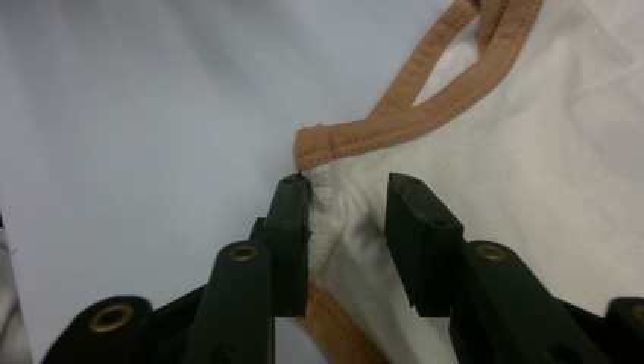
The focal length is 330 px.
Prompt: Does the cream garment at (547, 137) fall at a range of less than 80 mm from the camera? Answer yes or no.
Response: No

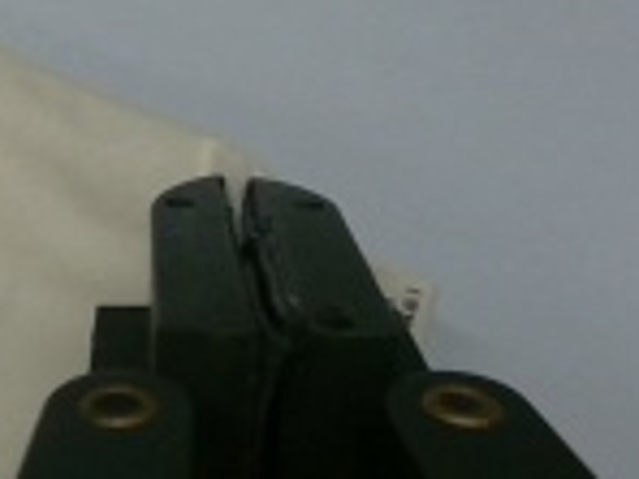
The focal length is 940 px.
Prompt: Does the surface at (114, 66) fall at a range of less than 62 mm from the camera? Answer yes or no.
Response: No

